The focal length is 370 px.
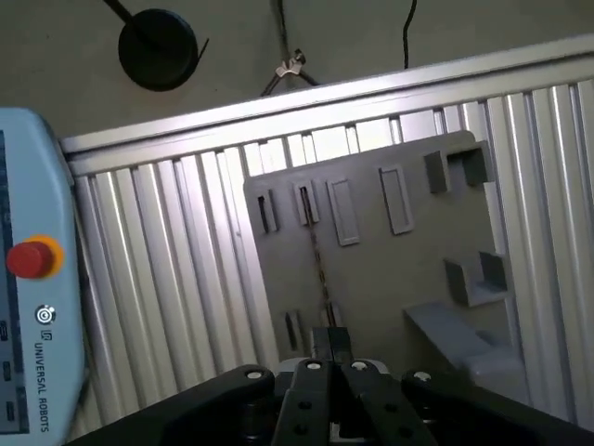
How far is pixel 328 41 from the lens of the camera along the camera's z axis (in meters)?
1.083

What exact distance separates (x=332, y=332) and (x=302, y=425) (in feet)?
0.239

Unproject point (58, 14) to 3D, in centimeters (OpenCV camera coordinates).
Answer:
(-73.2, -64.8, 110.8)

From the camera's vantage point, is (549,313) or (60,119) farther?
(60,119)

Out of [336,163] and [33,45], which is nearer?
[336,163]

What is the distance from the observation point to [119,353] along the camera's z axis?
1.115 ft

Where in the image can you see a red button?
(30,256)

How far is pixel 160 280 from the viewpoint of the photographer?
1.104 ft

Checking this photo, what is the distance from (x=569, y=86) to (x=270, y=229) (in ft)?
0.964

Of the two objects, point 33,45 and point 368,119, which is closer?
point 368,119

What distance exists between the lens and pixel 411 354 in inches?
13.05

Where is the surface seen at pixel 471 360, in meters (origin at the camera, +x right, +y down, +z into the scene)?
(0.095, 0.073, 0.199)

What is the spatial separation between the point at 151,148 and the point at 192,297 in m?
0.140

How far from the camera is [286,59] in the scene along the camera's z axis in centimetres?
108.9

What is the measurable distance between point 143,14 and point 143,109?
26.5 cm

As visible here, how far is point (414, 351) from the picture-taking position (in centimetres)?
33.1

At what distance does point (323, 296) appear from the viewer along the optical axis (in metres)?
0.327

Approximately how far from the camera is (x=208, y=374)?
1.100 ft
